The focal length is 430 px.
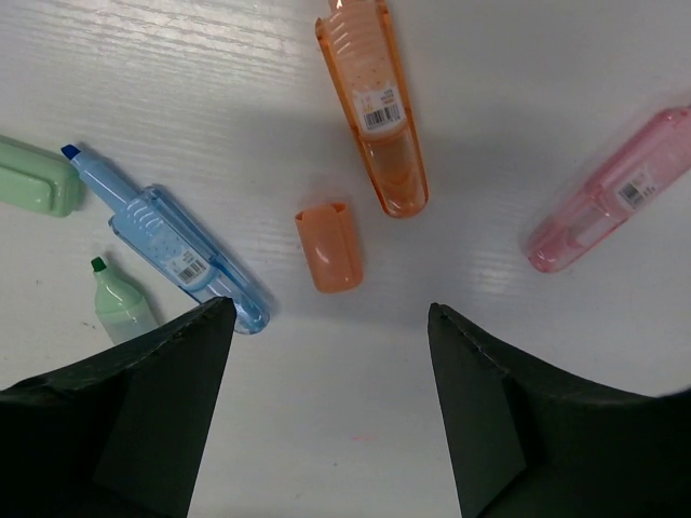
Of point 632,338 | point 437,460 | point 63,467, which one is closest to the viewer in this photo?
point 63,467

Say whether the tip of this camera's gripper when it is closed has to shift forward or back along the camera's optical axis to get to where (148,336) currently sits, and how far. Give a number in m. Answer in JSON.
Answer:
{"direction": "back", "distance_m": 0.044}

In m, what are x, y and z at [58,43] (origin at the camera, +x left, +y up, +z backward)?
(0.106, 0.081, -0.155)

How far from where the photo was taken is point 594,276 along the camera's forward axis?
213 millimetres

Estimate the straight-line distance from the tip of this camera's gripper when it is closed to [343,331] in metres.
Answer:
0.076

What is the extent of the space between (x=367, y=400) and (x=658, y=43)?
215 millimetres

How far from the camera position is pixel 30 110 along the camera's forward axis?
0.542 ft

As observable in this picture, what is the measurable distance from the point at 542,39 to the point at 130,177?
175mm

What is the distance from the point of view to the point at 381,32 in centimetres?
14.9

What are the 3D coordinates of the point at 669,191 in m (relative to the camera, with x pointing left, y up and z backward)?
(-0.149, 0.033, -0.192)

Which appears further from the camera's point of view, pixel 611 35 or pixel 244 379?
pixel 244 379

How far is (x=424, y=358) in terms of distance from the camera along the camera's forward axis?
0.234 metres

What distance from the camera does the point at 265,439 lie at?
260 millimetres

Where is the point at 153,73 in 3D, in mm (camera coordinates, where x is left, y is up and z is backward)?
(73, 72, -161)

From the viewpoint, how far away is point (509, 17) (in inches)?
6.18

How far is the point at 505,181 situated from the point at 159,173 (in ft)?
0.493

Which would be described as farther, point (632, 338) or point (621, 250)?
point (632, 338)

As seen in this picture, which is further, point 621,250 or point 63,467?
point 621,250

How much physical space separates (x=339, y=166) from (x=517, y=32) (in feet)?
0.279

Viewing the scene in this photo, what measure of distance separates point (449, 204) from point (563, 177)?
5.1 centimetres

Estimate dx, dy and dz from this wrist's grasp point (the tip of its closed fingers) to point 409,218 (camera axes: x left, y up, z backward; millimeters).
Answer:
(-35, 37, -44)

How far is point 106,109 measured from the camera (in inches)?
6.54

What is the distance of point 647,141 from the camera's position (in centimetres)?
17.3

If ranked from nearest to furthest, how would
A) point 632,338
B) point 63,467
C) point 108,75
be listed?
point 63,467 → point 108,75 → point 632,338

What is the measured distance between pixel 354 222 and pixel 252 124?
0.199ft

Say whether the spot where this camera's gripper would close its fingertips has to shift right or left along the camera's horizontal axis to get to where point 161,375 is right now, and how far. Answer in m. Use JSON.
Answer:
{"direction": "left", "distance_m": 0.036}

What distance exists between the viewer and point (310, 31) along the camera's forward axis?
15.6 cm
